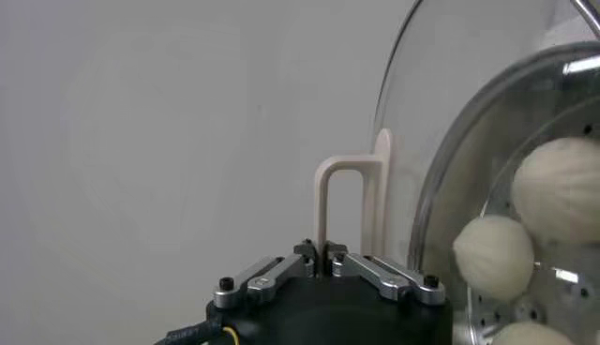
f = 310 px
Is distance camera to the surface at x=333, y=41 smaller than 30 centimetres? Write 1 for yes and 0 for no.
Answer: 0
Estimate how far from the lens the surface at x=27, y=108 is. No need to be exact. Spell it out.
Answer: fifty-two centimetres
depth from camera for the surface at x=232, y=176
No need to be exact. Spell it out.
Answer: fifty-two centimetres
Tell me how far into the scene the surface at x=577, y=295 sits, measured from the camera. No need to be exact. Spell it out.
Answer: twenty-two centimetres
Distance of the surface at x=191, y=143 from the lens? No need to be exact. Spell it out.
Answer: fifty-two centimetres
